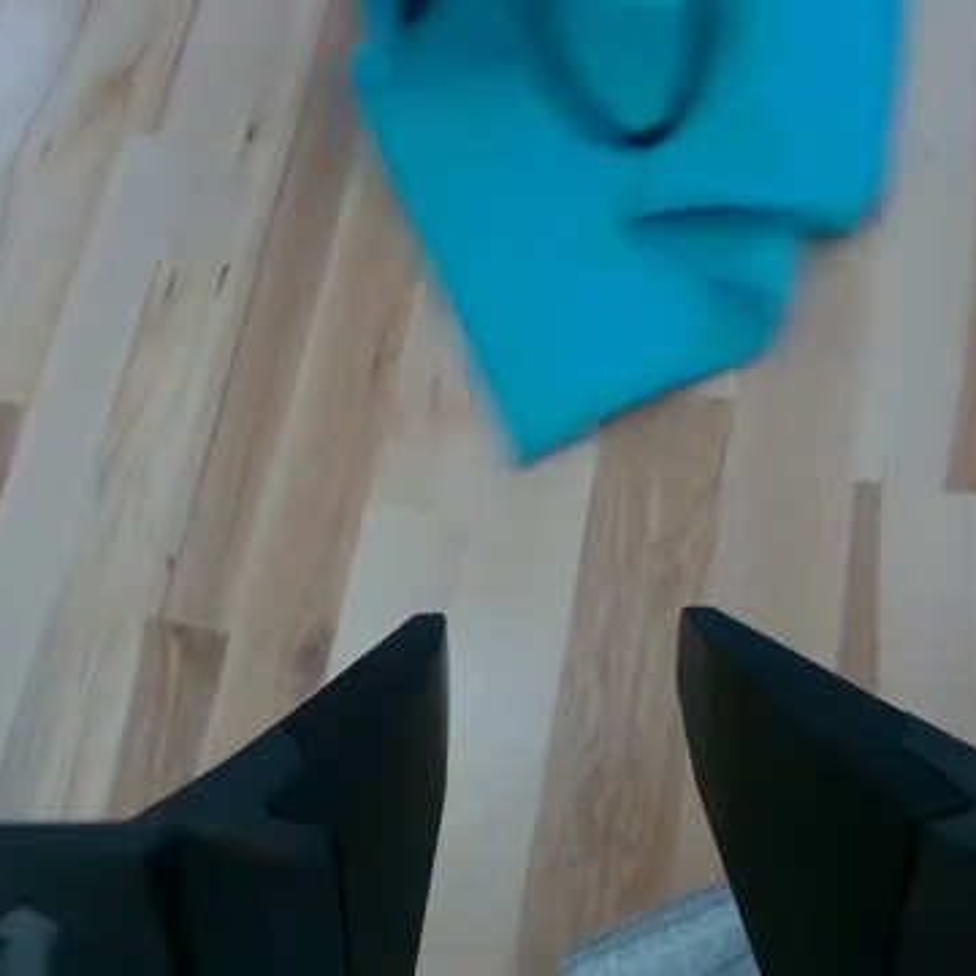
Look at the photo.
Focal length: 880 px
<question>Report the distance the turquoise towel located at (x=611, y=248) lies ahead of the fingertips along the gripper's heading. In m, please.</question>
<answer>About 0.269 m</answer>
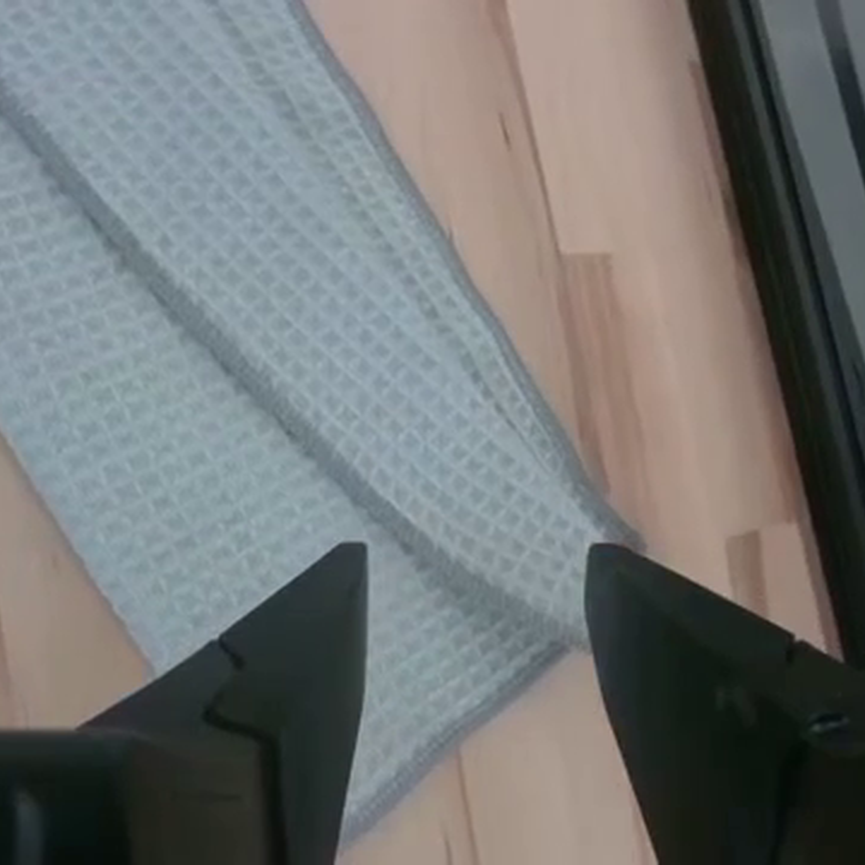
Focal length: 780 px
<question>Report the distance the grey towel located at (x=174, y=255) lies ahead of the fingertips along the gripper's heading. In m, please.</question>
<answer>About 0.146 m</answer>
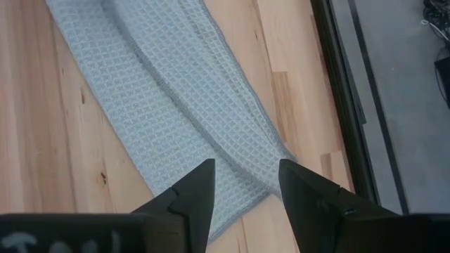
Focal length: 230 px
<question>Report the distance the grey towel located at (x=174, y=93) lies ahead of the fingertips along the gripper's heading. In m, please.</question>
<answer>About 0.141 m</answer>
